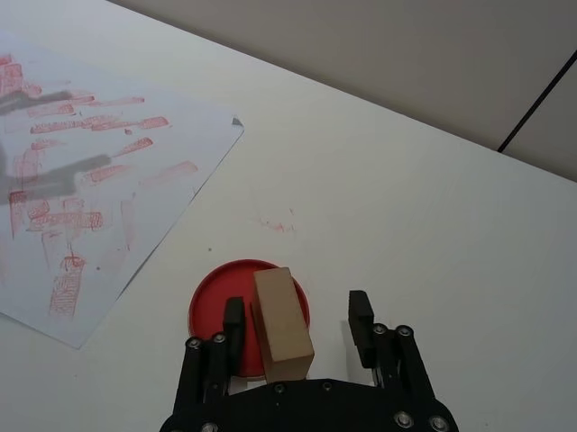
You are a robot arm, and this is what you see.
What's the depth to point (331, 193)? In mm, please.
272 mm.
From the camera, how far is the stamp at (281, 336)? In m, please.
0.150 m.
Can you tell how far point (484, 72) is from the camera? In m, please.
0.310 m.
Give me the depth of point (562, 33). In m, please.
0.274 m.
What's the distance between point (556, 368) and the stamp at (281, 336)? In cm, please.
18.9 cm.
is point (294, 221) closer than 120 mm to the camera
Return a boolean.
False
